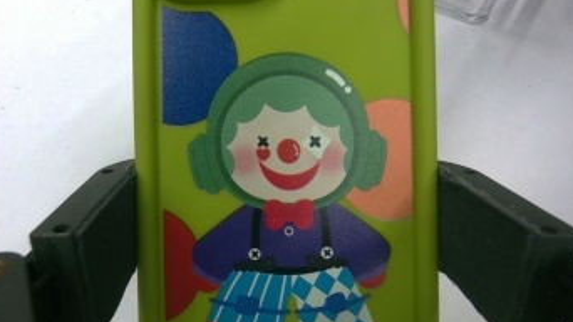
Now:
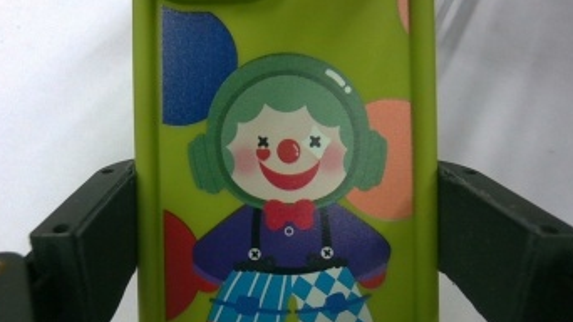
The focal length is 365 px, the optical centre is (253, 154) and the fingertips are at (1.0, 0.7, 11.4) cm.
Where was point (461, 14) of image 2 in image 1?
[531, 2]
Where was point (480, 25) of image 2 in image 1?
[550, 14]
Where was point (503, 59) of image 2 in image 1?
out of view
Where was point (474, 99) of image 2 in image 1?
[545, 88]
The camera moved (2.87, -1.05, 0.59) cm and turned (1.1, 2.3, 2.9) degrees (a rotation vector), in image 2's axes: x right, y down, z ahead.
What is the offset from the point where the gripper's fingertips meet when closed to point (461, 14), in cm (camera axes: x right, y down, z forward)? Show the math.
In image 1: (531, 2)
Lens distortion: small
With the camera's turn undone = (531, 2) rotated by (-1.1, -2.3, -2.9) degrees = (499, 1)
Parallax in x = 499 - 461 = 38 px
Pixels from centre = 499 - 253 = 246 px
Depth = (focal length · move right - pixels from centre · move ahead) / parallax = (365 · 2.87 - 246 · 0.59) / 38 = (1047.55 - 145.14) / 38 = 902.41 / 38 = 23.7 cm
Right of the camera ≈ 13.6 cm
Down from the camera ≈ -9.3 cm
Offset = (right, down, depth) - fingertips = (13.6, -9.3, 23.7) - (1.0, 0.7, 11.4) = (12.6, -10.0, 12.3) cm
Between the fingers? no
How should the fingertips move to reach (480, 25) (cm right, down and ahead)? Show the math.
In image 1: (550, 14)
Lens distortion: small
With the camera's turn undone = (550, 14) rotated by (-1.1, -2.3, -2.9) degrees = (517, 12)
Parallax in x = 517 - 480 = 37 px
Pixels from centre = 517 - 253 = 264 px
Depth = (focal length · move right - pixels from centre · move ahead) / parallax = (365 · 2.87 - 264 · 0.59) / 37 = (1047.55 - 155.76) / 37 = 891.79 / 37 = 24.1 cm
Right of the camera ≈ 15.1 cm
Down from the camera ≈ -8.6 cm
Offset = (right, down, depth) - fingertips = (15.1, -8.6, 24.1) - (1.0, 0.7, 11.4) = (14.1, -9.3, 12.7) cm
Between the fingers? no
